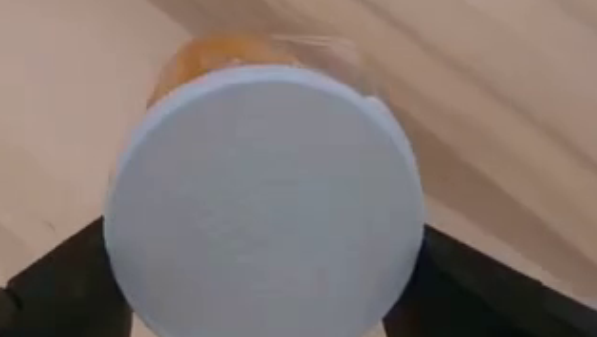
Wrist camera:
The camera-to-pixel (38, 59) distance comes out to 23.6 cm.
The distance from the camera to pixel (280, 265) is 9.2 cm.
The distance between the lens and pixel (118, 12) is 23.5 cm.
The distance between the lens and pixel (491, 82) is 23.9 cm.
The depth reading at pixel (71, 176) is 24.2 cm.
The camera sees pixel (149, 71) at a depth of 23.7 cm.
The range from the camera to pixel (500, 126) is 24.1 cm.
